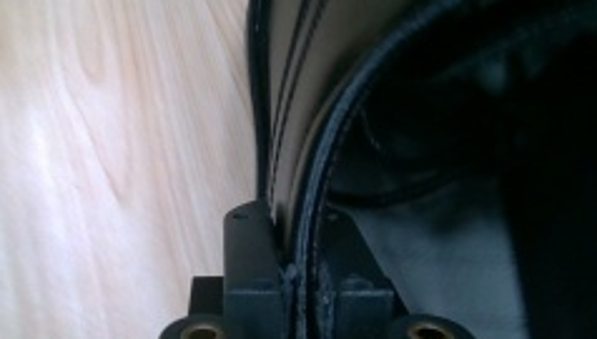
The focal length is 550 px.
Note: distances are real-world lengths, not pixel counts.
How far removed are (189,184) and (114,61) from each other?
58mm

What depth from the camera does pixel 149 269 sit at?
0.570ft

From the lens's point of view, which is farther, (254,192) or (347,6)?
(254,192)

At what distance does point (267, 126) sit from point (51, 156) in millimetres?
77

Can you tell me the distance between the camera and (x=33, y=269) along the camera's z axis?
17.2 cm

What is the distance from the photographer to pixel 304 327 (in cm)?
7.7

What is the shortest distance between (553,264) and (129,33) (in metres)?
0.170

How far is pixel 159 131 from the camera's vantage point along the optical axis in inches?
7.55

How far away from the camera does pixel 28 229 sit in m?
0.177

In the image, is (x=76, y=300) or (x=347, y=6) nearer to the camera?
(x=347, y=6)

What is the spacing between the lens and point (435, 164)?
0.624 feet

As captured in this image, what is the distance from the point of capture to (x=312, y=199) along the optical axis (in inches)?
3.20

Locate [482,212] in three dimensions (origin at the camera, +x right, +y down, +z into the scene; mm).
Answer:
(61, 15, 189)

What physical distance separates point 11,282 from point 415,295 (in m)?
0.133

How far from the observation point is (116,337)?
0.543ft

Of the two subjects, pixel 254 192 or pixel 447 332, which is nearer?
pixel 447 332

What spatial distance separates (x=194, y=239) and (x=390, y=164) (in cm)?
7.0

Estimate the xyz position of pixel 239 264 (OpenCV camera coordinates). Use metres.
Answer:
(-0.009, 0.015, 0.082)

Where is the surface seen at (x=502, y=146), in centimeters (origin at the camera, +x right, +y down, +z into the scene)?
(6.8, -0.7, 19.2)

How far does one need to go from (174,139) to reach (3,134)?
63mm

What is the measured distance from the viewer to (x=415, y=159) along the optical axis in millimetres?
190
